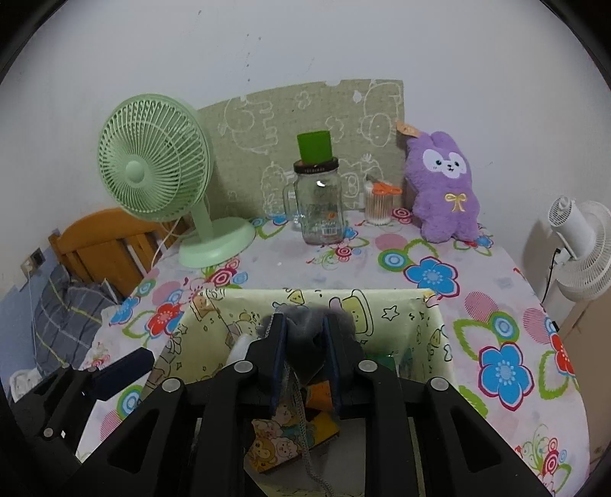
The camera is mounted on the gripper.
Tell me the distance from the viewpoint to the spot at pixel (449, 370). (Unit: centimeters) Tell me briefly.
Close to 10.3 centimeters.
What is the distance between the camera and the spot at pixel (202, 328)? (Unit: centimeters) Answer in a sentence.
I'd say 18.3 centimeters.
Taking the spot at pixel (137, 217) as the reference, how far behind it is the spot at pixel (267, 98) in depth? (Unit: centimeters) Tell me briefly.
5.5 centimeters.
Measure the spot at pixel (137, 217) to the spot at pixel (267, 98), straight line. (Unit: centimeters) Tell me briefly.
~33.2 centimeters
